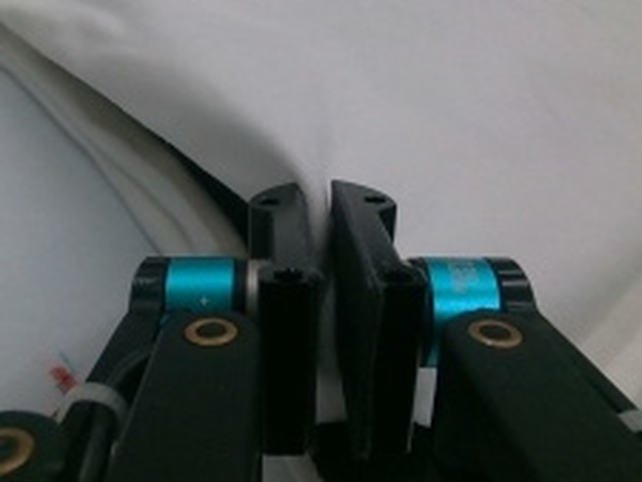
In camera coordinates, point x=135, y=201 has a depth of 13 centimeters.
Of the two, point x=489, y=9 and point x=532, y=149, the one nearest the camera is point x=532, y=149.
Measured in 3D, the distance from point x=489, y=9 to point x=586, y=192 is 8 centimeters.
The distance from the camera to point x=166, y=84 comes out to 13 centimeters.
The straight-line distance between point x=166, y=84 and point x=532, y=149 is 12 centimeters.
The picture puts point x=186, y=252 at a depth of 12 centimeters.
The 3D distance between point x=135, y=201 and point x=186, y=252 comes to 2 centimeters.
